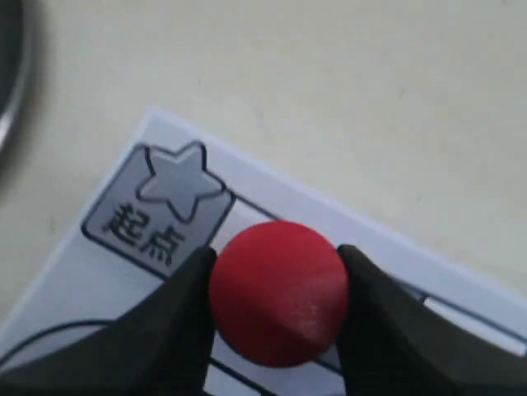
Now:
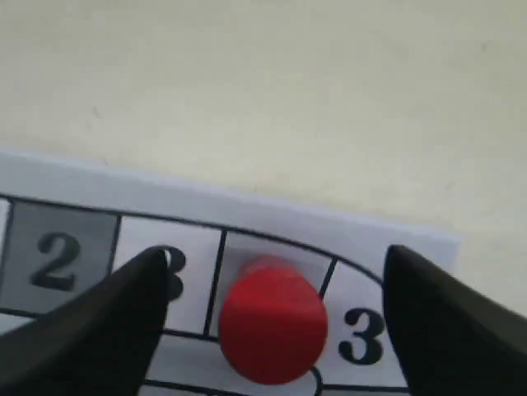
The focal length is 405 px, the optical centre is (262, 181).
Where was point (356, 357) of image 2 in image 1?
out of view
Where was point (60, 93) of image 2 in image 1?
[396, 168]
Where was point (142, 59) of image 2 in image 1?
[479, 162]
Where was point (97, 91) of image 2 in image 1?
[429, 178]
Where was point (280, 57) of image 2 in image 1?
out of view
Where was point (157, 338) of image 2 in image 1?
on the gripper
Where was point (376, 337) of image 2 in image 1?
out of view
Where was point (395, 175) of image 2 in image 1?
out of view
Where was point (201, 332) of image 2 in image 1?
out of view
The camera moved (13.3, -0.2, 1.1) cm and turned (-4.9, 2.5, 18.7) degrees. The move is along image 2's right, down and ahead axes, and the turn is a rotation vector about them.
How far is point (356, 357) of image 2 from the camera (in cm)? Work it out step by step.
In image 1: out of view, so can't triangulate
Depth by eye ≈ 17.4 cm
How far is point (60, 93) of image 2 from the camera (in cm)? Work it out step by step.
In image 1: (396, 168)
Lens distortion: small
With the camera's turn undone = (396, 168) rotated by (4.9, -2.5, -18.7) degrees = (362, 95)
Disparity in x = 362 - 60 = 302 px
Pixels from centre = 362 - 262 = 100 px
Depth = (focal length · move right - pixels from centre · move ahead) / disparity = (405 · 13.3 - 100 · 1.1) / 302 = (5386.5 - 110) / 302 = 5276.5 / 302 = 17.5 cm
